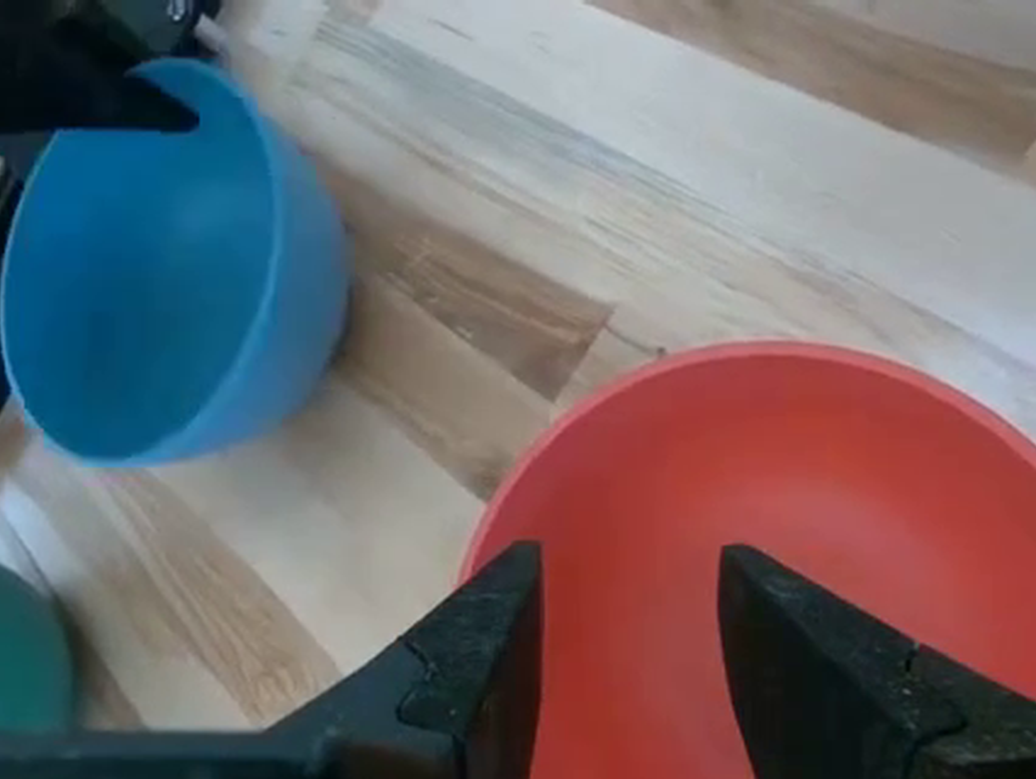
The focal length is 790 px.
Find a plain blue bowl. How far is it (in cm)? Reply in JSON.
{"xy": [173, 259], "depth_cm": 33.6}
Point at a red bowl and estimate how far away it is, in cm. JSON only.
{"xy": [789, 449], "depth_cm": 20.9}
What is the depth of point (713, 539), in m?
0.23
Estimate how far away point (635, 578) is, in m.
0.23
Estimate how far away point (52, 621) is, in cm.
34.9
